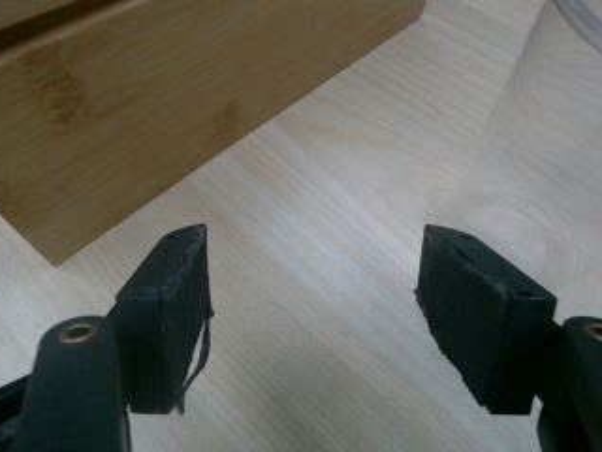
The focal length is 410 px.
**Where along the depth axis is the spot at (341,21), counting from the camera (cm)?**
The camera is 18 centimetres from the spot at (341,21).

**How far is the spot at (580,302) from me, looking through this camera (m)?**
It's roughly 0.15 metres from the lens.

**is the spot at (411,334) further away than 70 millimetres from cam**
yes

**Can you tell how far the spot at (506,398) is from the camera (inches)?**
Its depth is about 3 inches.

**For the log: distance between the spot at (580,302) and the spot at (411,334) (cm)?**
Straight line: 7 centimetres.

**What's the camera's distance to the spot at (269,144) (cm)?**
Looks like 18 centimetres.

